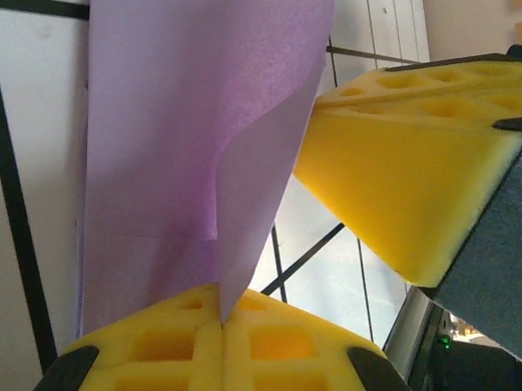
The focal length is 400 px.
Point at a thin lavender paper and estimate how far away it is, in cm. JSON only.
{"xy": [208, 45], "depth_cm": 13.7}
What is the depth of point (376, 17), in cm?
32.8
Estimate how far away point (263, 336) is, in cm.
7.1
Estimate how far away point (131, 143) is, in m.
0.107
